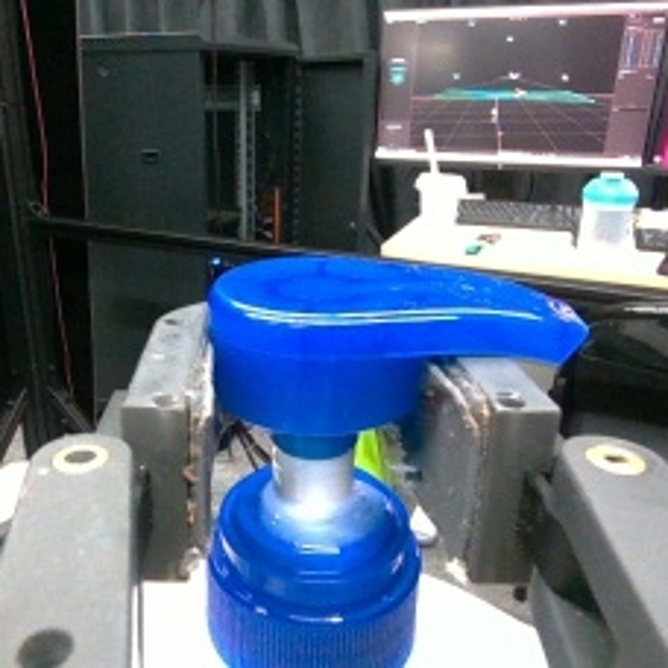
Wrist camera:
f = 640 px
how long is the bottle seen at (607,191) actually, not in the image
Give it in millimeters. Roughly is fine.
=> approximately 138 millimetres
How far would I have to move to get from the blue pump seen at (285,353) to the bottle seen at (607,191) in a straight line? Give it in millimeters. Roughly is fine.
=> approximately 1210 millimetres
Which one is closer to the lens, the bottle seen at (607,191) or the blue pump, in this image?
=> the blue pump
